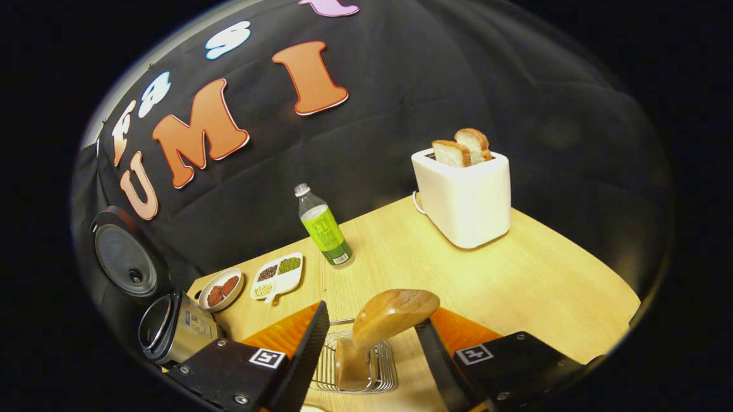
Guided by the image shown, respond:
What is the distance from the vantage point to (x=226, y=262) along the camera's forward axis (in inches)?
25.26

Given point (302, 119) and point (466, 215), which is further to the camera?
point (302, 119)

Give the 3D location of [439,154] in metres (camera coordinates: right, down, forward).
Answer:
(0.130, -0.106, 0.336)

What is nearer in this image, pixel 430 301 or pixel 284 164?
pixel 430 301

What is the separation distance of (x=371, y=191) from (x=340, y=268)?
31.4cm

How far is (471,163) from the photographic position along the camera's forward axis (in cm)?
29.2

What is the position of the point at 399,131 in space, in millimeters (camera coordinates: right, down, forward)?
(99, -259, 573)

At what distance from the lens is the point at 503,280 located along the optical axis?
0.233 m

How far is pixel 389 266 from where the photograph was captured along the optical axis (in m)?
0.369

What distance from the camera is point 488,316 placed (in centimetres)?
19.1

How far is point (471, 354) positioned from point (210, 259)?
0.911m

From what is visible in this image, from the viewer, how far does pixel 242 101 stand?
0.438m

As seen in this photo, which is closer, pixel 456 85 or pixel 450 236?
pixel 450 236

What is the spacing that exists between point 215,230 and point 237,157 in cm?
32.1

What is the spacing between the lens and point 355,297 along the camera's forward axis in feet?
1.056

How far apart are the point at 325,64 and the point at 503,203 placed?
606 millimetres

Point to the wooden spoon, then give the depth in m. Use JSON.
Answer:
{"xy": [390, 315], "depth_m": 0.093}

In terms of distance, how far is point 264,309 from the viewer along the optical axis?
353mm

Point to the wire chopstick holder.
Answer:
(355, 369)
